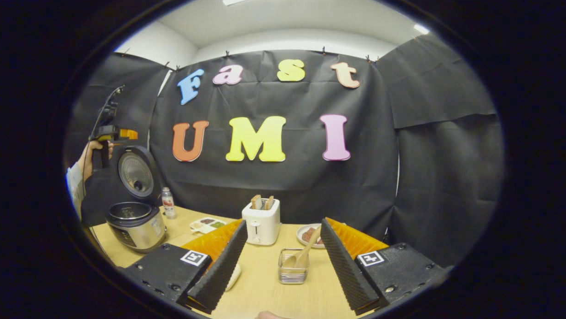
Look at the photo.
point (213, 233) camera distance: 10.2 centimetres.
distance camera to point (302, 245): 48.2 centimetres.
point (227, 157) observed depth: 84.9 centimetres.
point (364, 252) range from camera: 7.1 centimetres.
